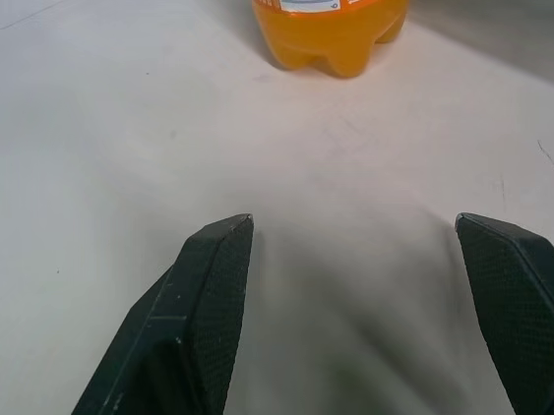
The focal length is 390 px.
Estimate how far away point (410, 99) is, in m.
0.14
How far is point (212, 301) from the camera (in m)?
0.07
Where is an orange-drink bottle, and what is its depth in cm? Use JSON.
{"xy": [330, 17], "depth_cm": 12.7}
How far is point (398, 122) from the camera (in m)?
0.13
